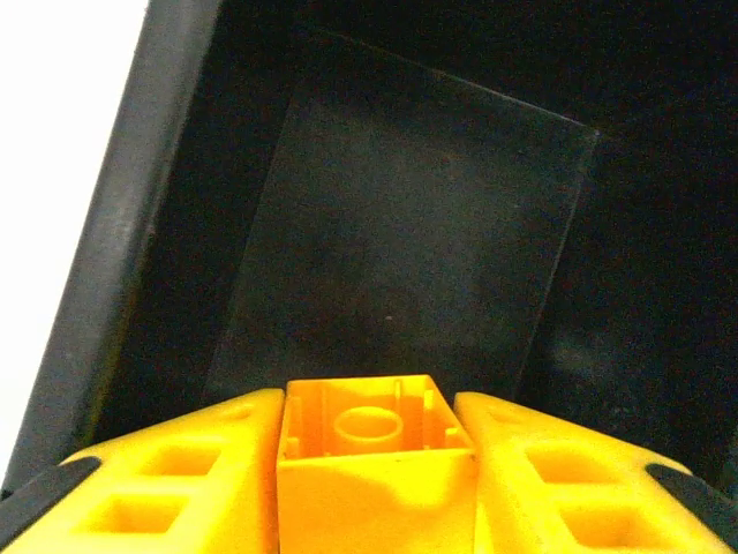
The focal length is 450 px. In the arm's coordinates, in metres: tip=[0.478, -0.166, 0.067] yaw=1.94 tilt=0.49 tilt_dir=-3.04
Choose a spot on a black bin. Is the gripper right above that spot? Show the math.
Black bin: pixel (104, 231)
Where the gripper would land: (372, 415)
Offset right in the image: about -0.044 m
Offset up in the image: about 0.038 m
Image right, in the arm's axes = (cos(yaw), sin(yaw)) = (cos(1.94), sin(1.94)) = (-0.361, 0.933)
Image up, in the arm's axes = (-sin(yaw), cos(yaw)) = (-0.933, -0.361)
Move = offset right * image right + offset up * image up = -0.044 * (-0.361, 0.933) + 0.038 * (-0.933, -0.361) = (-0.020, -0.055) m
New position = tip + move = (0.478, -0.166) + (-0.020, -0.055) = (0.458, -0.221) m
Distance to move = sqrt((-0.020)^2 + (-0.055)^2) = 0.059 m
Lined up (within 0.02 m)? 0.059 >= 0.02, so no
